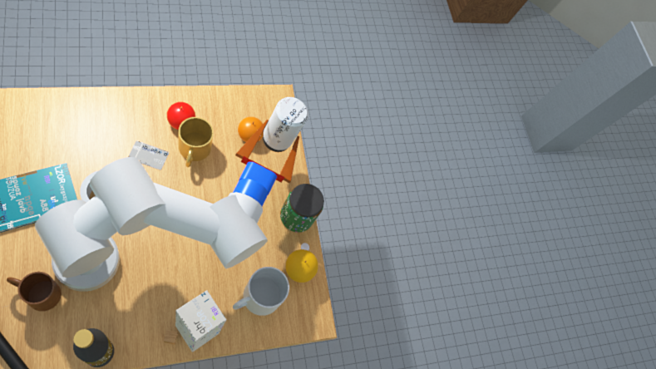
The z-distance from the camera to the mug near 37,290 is 1.14 m.
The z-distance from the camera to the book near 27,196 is 1.21 m.
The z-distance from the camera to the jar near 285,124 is 1.17 m.
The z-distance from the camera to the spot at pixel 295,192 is 1.26 m.
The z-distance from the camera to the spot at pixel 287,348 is 2.04 m.
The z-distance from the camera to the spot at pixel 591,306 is 2.46 m.
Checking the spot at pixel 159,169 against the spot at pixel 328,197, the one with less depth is the spot at pixel 159,169.
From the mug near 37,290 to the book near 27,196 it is 0.22 m.
